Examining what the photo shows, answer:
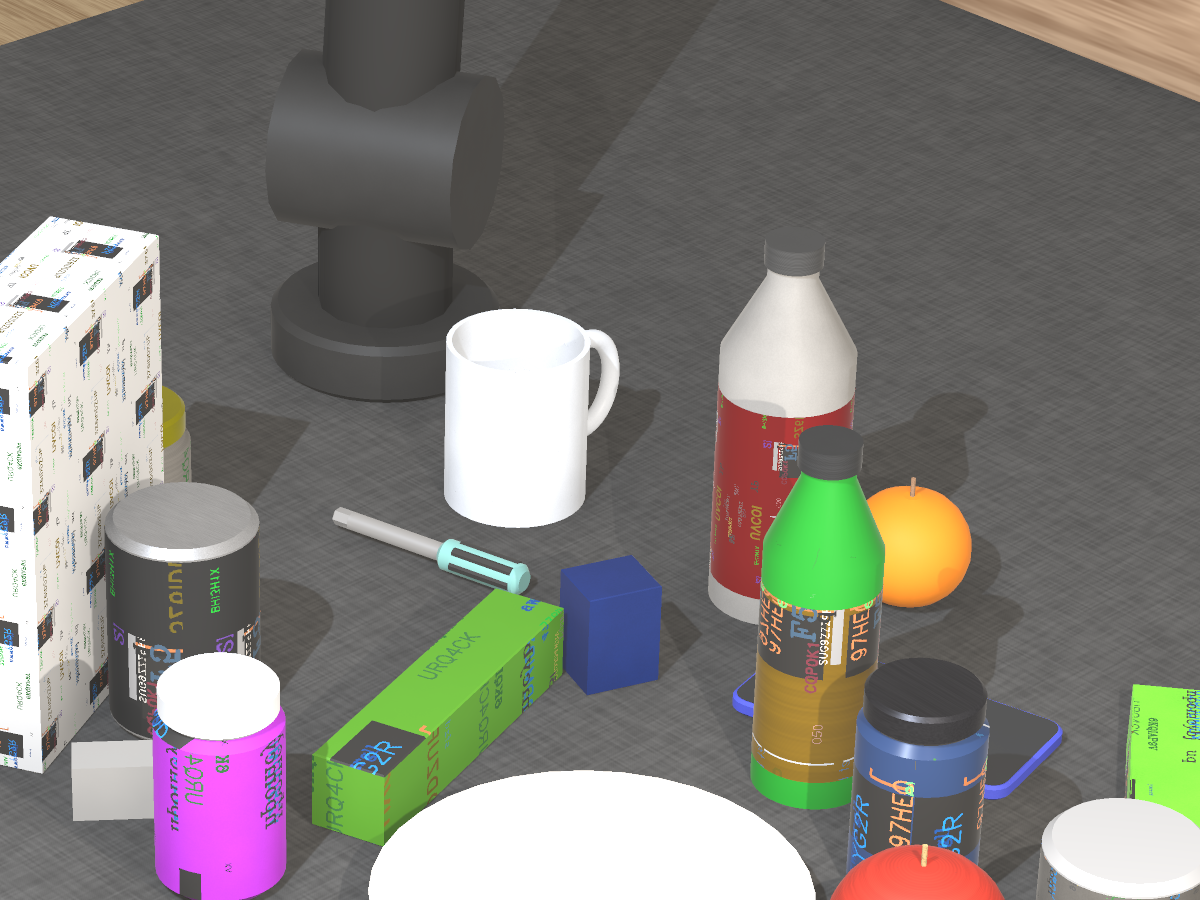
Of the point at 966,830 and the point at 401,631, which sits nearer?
the point at 966,830

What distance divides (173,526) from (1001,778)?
415 millimetres

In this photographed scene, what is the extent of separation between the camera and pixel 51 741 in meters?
2.039

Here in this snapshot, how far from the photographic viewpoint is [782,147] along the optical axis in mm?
2705

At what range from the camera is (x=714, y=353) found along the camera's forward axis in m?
2.448

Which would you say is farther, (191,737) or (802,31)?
(802,31)

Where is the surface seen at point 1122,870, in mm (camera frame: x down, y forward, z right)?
(177, 1795, 220)

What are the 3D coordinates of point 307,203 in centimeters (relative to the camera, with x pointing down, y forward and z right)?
(-13.6, 235.2, -16.2)

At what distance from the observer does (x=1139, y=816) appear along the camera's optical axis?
1832mm

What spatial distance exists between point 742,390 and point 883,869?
1.146 ft

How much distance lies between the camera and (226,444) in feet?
7.655

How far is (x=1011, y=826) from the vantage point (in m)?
2.022

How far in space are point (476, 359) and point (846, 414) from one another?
24.3cm

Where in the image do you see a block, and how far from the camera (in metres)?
(610, 624), 2.100 metres

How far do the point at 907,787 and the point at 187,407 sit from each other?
61.0cm

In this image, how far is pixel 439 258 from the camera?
93.84 inches

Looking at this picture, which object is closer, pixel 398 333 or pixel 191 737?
pixel 191 737

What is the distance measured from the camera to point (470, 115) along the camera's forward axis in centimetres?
233.3

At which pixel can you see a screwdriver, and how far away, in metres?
(445,553), 2.207 metres
